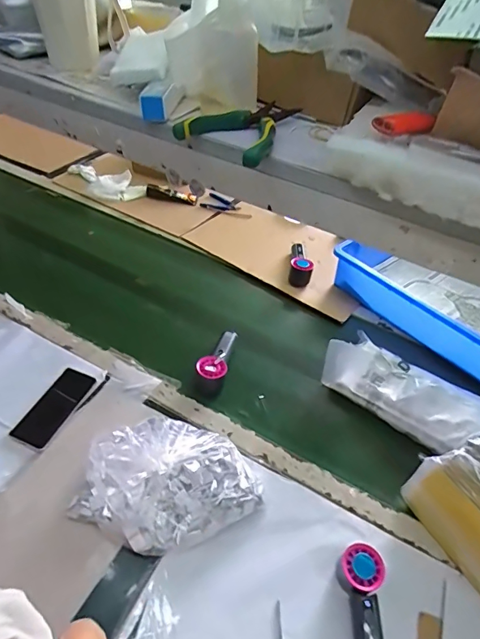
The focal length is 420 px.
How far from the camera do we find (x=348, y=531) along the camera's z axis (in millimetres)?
627

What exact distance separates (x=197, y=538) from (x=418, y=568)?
323mm

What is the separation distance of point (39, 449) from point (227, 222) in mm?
811

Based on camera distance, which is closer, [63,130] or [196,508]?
[63,130]

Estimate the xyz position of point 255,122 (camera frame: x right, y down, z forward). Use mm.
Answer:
(17, -218, 460)

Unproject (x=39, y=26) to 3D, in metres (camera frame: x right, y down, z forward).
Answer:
(-0.273, -0.400, 0.567)

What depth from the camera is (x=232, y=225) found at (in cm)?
125.3

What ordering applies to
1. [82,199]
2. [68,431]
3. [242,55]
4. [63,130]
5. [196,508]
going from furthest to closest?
[82,199] > [68,431] > [196,508] > [63,130] > [242,55]

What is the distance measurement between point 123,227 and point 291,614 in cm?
104.1

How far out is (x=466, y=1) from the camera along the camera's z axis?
2.155 ft

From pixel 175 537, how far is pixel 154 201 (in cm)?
93.8

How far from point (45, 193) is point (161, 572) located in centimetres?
111.5

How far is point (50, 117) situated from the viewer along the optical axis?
0.543 m

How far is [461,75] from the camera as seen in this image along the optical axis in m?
0.344

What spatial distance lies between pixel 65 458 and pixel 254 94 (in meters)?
0.602

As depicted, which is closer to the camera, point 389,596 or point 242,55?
point 242,55

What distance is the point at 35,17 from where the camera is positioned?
560mm

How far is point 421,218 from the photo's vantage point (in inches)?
14.74

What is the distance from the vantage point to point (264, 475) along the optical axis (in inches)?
26.15

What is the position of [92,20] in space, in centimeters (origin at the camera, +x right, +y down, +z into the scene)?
(-19.5, -39.6, 54.8)

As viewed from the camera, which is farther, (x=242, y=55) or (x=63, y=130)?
(x=63, y=130)

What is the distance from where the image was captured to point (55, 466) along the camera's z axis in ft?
2.181

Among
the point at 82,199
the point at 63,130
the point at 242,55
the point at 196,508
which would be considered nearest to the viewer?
the point at 242,55
